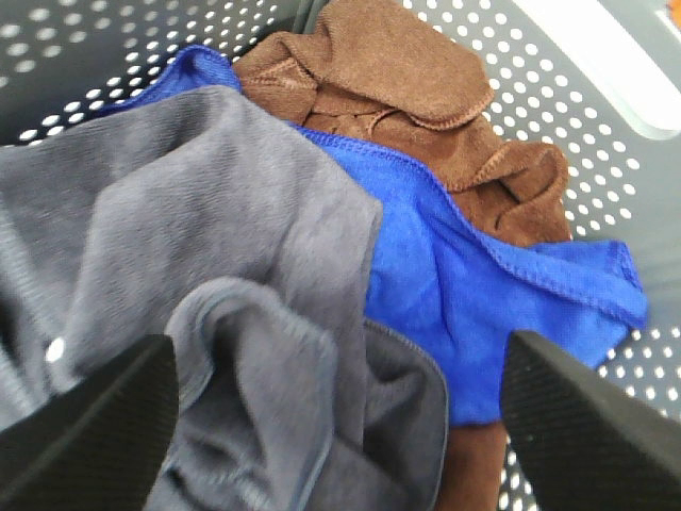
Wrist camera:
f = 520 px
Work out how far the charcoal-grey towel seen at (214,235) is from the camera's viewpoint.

Somewhere near 21.2 centimetres.

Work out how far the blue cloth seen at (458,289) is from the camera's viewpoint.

Somewhere near 27.2 centimetres.

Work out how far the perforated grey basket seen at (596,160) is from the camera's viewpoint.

Somewhere near 26.6 centimetres.

